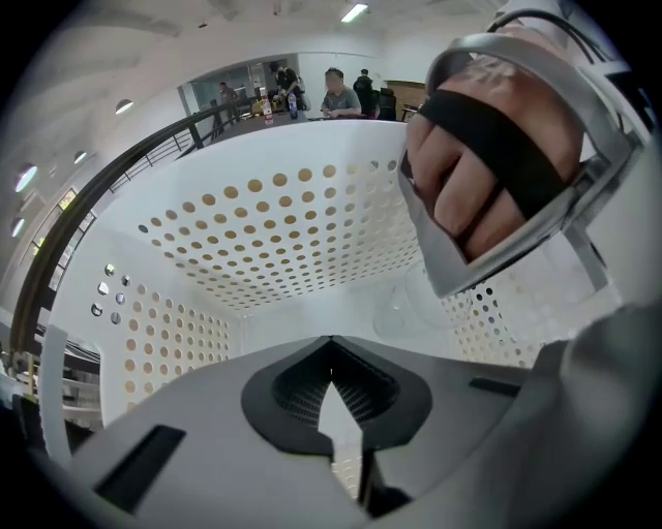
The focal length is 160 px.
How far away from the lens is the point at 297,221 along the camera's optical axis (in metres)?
0.12

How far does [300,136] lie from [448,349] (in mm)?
298

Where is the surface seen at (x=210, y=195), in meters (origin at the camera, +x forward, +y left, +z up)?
(0.081, 0.076, 0.041)

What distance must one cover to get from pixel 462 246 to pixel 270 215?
0.12 m

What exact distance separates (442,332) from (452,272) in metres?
0.18

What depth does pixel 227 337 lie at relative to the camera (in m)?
0.18

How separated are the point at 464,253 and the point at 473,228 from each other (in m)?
0.01

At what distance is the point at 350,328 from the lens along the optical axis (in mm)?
207

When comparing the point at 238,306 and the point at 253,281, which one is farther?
the point at 238,306

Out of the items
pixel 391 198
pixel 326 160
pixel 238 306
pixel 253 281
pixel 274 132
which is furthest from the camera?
pixel 238 306

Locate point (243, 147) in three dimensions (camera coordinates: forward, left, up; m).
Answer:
(0.068, 0.047, 0.062)

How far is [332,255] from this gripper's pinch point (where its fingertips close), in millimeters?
82

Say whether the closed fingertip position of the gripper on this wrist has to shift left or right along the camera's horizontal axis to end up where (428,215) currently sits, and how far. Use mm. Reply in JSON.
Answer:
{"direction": "right", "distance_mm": 46}

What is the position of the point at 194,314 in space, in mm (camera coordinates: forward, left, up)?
(140, 152, -61)

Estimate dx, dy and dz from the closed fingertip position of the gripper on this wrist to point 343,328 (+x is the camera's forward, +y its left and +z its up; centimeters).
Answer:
(9.8, -1.2, -4.1)

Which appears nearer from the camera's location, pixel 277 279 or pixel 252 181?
pixel 252 181

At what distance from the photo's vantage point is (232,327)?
19.7 cm

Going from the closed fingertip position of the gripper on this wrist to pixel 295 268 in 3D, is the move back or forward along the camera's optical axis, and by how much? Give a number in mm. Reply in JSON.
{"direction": "forward", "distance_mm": 56}

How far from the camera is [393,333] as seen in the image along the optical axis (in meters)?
0.20

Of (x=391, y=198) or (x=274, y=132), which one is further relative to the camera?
(x=391, y=198)

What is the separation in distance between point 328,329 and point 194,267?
0.18 m

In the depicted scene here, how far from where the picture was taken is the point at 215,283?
0.481ft

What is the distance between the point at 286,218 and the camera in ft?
0.37

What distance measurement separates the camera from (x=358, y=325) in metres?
0.21

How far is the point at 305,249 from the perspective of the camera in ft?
0.48

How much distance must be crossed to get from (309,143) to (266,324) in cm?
22.1

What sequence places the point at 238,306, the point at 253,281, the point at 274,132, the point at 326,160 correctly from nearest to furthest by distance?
the point at 274,132 → the point at 326,160 → the point at 253,281 → the point at 238,306
